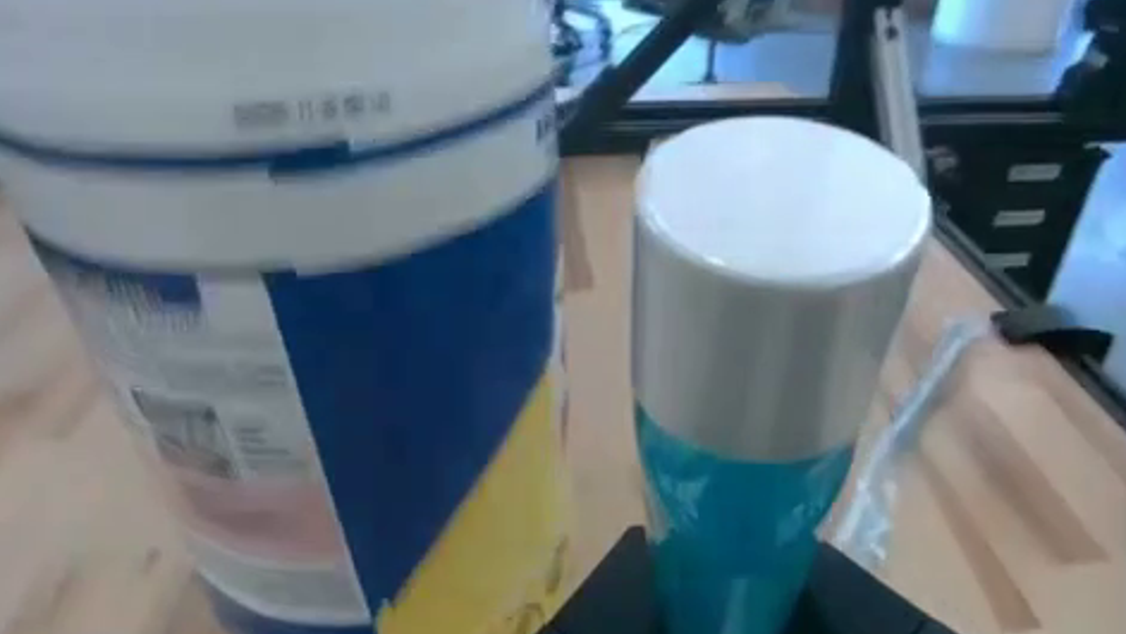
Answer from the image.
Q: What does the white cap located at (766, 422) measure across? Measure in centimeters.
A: roughly 1.9 cm
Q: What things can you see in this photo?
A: There is a teal bottle with a white top, a large white tub with a blue and yellow label, a strip of clear plastic, a wooden tabletop, dark gripper fingers and a black drawer unit.
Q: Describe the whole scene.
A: A teal bottle with a white top is at the dark fingers of a gripper, beside a big white tub with a blue and yellow label. Both are over a light wooden work surface, with a crumpled strip of clear plastic lying on the right. Behind them are dark frame bars and a black unit with drawers.
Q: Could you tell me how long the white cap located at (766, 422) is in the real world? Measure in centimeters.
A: roughly 2.7 cm
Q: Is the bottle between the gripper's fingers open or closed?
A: Closed, with its cap on
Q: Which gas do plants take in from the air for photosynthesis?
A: Carbon dioxide
